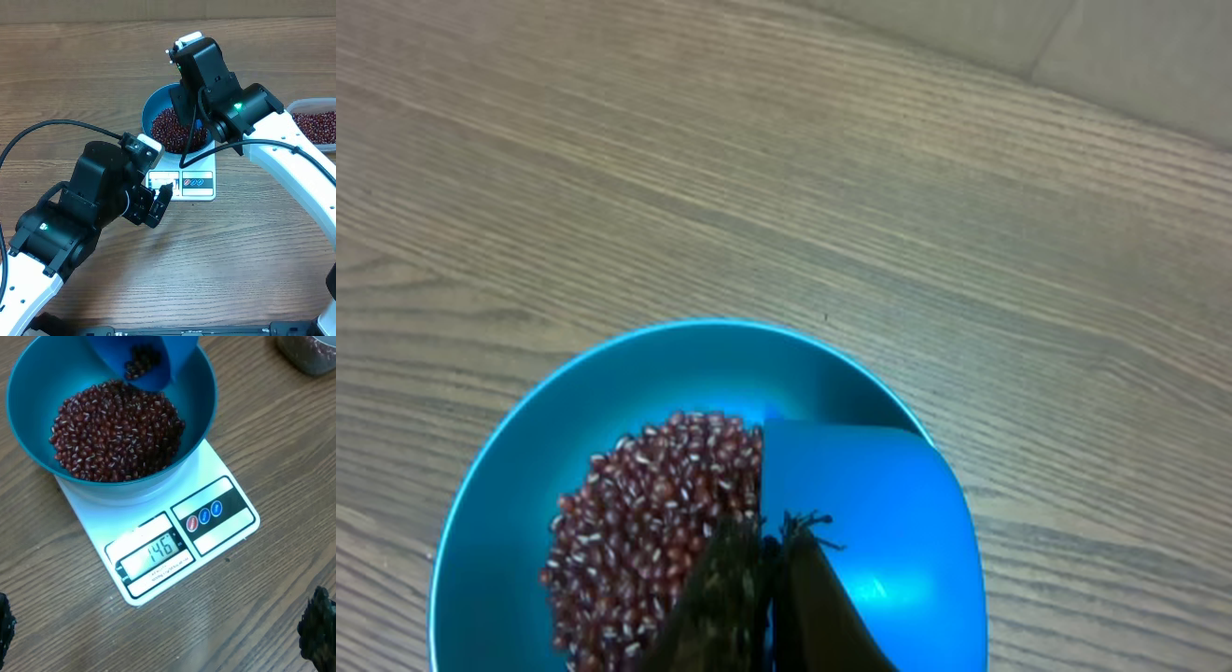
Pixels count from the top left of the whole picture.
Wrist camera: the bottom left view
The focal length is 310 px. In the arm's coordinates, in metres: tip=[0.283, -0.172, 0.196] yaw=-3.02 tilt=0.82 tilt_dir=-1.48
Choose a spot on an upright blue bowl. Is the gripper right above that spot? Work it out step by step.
Upright blue bowl: pixel (31, 421)
Where the gripper would land: (155, 616)
Offset right in the picture ≈ -0.110 m
Offset up in the picture ≈ 0.156 m
Picture right, in the arm's axes = (cos(yaw), sin(yaw)) = (cos(-3.02), sin(-3.02)) = (-0.993, -0.121)
Picture up, in the arm's axes = (-sin(yaw), cos(yaw)) = (0.121, -0.993)
Move = offset right × picture right + offset up × picture up = -0.110 × (-0.993, -0.121) + 0.156 × (0.121, -0.993) = (0.128, -0.142) m
New position = tip + move = (0.283, -0.172) + (0.128, -0.142) = (0.411, -0.314) m
Distance to move = √(0.128² + (-0.142)²) = 0.191 m
Lined up (within 0.02 m)? 0.191 ≥ 0.02, so no
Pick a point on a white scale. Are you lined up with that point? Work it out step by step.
White scale: pixel (107, 524)
Where the gripper would land: (155, 616)
Offset right in the picture ≈ -0.046 m
Offset up in the picture ≈ 0.081 m
Picture right, in the arm's axes = (cos(yaw), sin(yaw)) = (cos(-3.02), sin(-3.02)) = (-0.993, -0.121)
Picture up, in the arm's axes = (-sin(yaw), cos(yaw)) = (0.121, -0.993)
Move = offset right × picture right + offset up × picture up = -0.046 × (-0.993, -0.121) + 0.081 × (0.121, -0.993) = (0.055, -0.075) m
New position = tip + move = (0.283, -0.172) + (0.055, -0.075) = (0.338, -0.247) m
Distance to move = √(0.055² + (-0.075)²) = 0.093 m
Lined up (within 0.02 m)? 0.093 ≥ 0.02, so no
